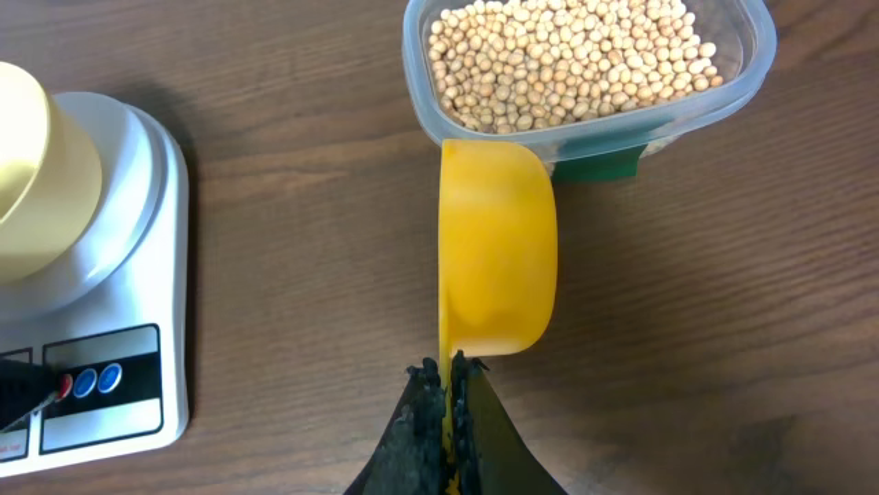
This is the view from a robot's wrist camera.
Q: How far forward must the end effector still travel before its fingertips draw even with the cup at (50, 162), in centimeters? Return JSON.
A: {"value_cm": 13.2}
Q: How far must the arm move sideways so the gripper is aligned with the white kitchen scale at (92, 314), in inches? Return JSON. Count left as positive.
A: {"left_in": 7.4}
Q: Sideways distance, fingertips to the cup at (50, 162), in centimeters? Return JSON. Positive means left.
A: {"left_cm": 18.2}
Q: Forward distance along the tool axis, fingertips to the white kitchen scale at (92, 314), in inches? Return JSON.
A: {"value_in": 5.1}
